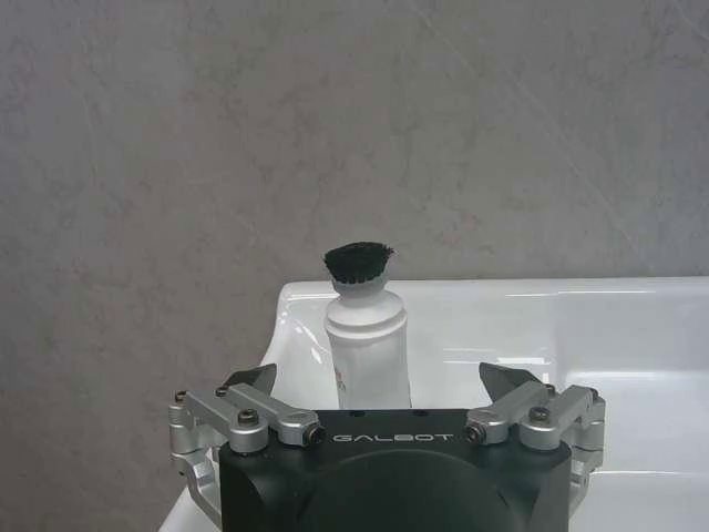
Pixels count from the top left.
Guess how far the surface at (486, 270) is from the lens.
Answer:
~35.0 cm.
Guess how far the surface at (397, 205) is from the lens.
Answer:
~34.0 cm.
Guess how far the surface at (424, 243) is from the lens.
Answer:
~34.8 cm.
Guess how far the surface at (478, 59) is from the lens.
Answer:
~29.3 cm.
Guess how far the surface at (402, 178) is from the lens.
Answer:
~33.1 cm.
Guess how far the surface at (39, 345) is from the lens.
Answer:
~45.7 cm.
